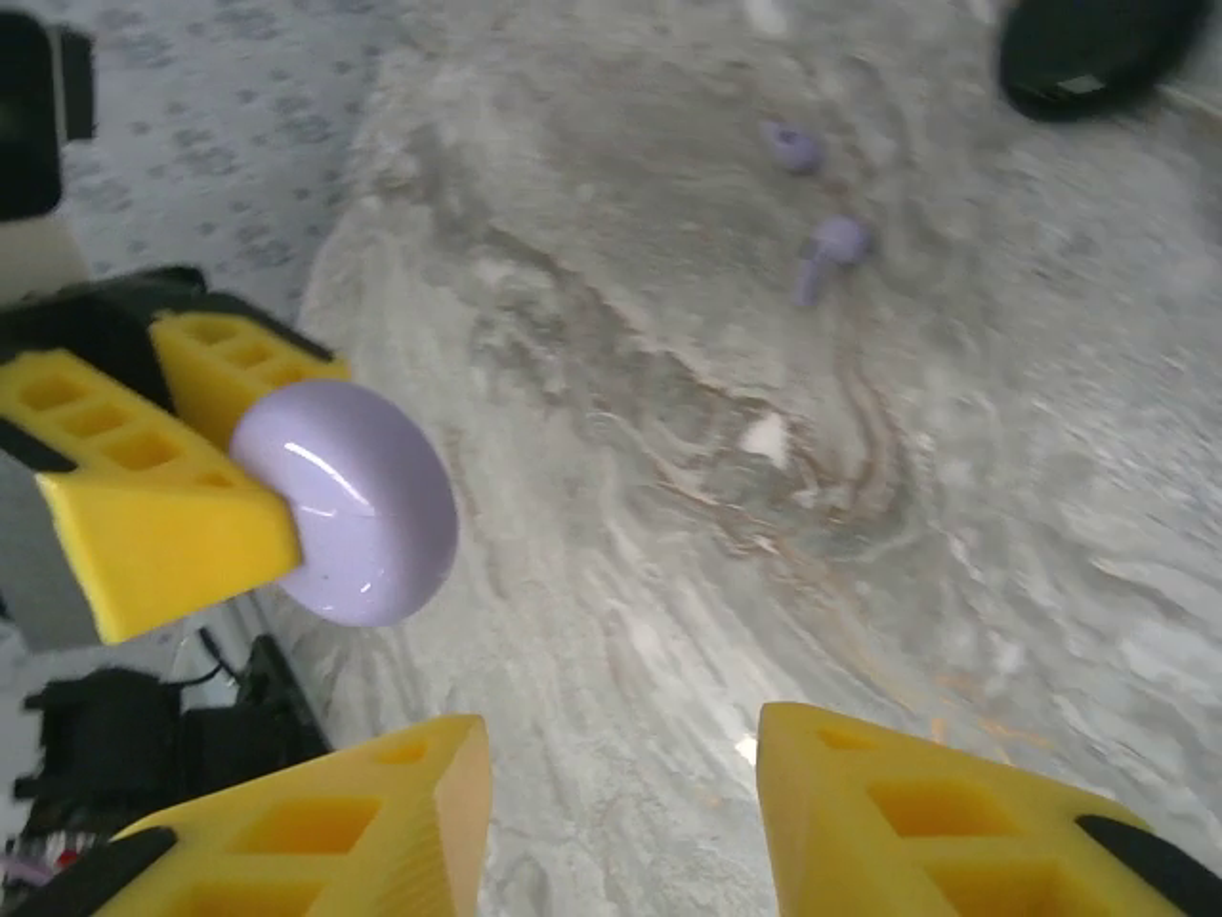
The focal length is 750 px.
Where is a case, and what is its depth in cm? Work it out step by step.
Location: (354, 503)
Edges: (304, 380), (400, 619)
Span in pixels = √((400 − 304)² + (619 − 380)²) = 258 px
True span ≈ 4.8 cm
Distance from the camera = focal length × true span / span in pixels = 750 × 4.8 / 258 = 14.0 cm
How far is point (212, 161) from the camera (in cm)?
62.6
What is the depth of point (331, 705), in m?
0.482
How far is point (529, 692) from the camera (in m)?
0.339
